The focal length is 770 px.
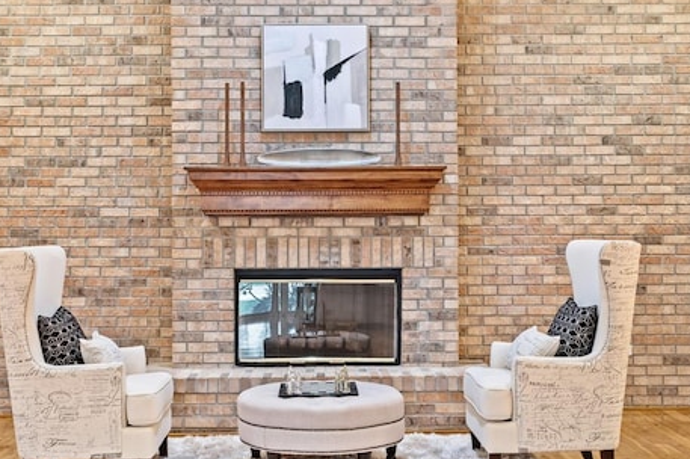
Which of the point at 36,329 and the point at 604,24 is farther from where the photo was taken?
the point at 604,24

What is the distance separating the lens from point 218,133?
497 centimetres

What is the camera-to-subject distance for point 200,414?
467 centimetres

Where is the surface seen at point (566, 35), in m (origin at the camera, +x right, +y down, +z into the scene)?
(1.55, -1.35, 5.35)

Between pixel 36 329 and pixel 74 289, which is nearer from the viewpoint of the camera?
pixel 36 329

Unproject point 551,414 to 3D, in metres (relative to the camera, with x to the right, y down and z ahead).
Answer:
(0.99, 0.88, 3.70)

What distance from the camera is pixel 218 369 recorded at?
4.87 m

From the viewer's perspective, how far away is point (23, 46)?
206 inches

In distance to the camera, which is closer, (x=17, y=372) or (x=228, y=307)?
(x=17, y=372)

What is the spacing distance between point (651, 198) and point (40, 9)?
4.43 m

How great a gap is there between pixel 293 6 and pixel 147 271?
204cm

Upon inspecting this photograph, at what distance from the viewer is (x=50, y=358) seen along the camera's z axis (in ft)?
11.9

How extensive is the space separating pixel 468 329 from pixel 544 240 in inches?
32.0

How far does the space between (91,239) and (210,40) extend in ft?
5.22

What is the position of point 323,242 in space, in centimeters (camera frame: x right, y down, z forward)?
(-14, 8, 498)

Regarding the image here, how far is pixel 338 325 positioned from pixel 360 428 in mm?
1427

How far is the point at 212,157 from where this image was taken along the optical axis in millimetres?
4958

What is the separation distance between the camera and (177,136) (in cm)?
496

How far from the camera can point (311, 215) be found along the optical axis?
16.3 feet

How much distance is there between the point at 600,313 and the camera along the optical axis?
3.79 metres

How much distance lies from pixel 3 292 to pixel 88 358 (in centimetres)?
50
